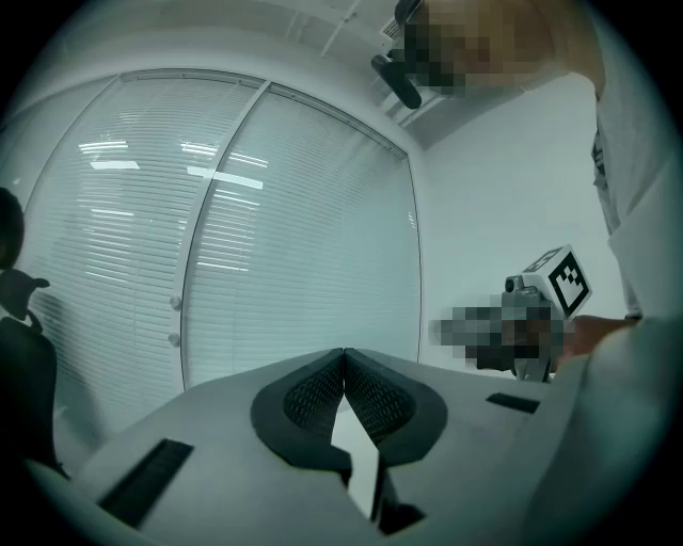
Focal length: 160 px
The estimated depth of the spot at (280,352) from the camera is 0.51m.
In this photo, of the spot at (229,298) and the spot at (475,293), the one closer to the camera is the spot at (229,298).
The spot at (392,246) sits 0.86m from the camera.
In the depth comparison of the spot at (378,151) and the spot at (317,223), the closer one is the spot at (317,223).
Along the camera's viewing axis, the spot at (324,254) is 0.65m out.
